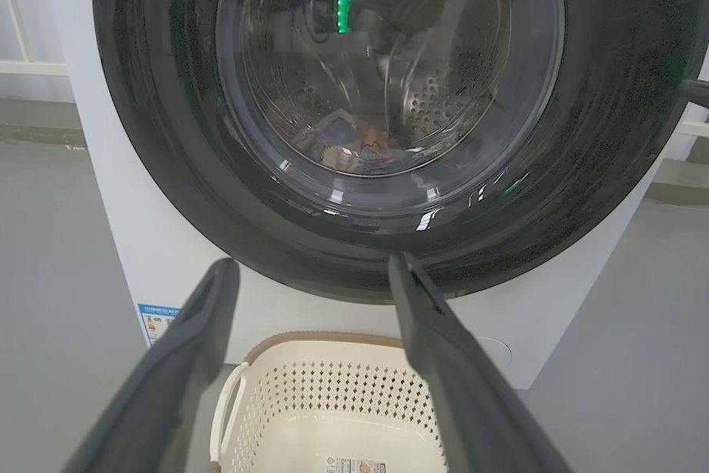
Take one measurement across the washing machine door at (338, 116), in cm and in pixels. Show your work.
Actual size ~ 44.4 cm
Edges: (118, 116), (681, 116)
Size in the image = 681 - 118 = 563 px
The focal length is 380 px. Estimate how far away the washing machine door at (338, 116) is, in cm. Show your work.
Depth = focal length * actual size / size in the image = 380 * 44.4 / 563 = 30.0 cm
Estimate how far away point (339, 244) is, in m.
0.38
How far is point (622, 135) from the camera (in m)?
0.29
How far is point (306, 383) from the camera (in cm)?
48.9
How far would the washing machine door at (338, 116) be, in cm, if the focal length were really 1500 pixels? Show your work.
Depth = focal length * actual size / size in the image = 1500 * 44.4 / 563 = 118.3 cm
